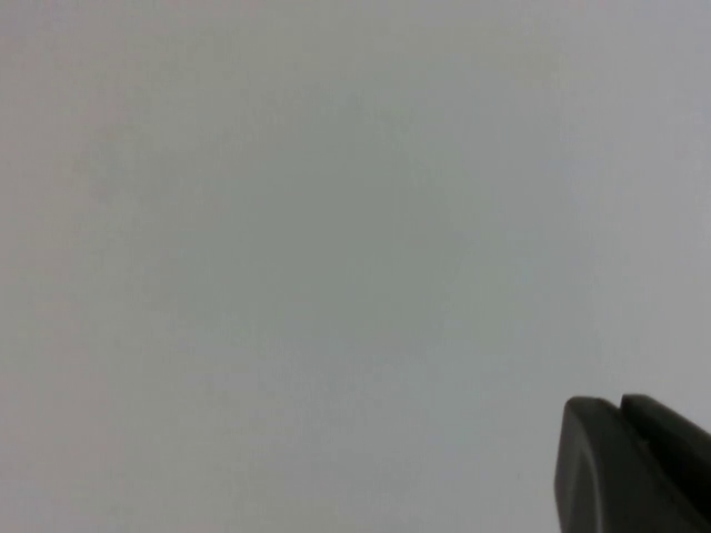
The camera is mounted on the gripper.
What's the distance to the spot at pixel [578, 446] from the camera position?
Estimated at 102 millimeters.

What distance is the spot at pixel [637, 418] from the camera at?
Close to 101 millimeters.

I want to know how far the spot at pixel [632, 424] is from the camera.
Its depth is about 99 millimeters.

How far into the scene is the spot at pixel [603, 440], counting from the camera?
The camera is 94 millimeters from the spot at pixel [603, 440].

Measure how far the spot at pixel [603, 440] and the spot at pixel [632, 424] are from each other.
Approximately 9 millimeters.

